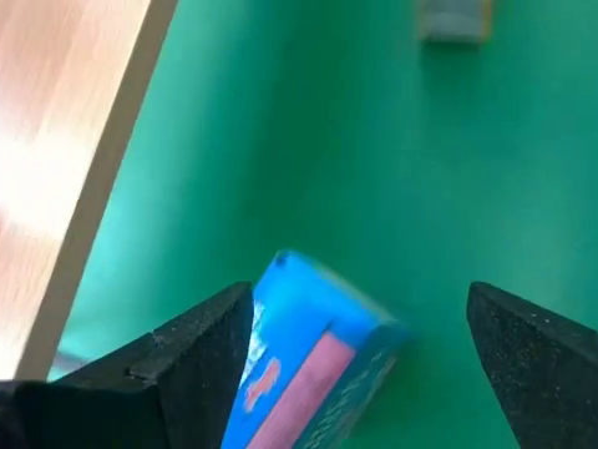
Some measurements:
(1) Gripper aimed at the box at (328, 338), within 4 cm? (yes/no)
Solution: Yes.
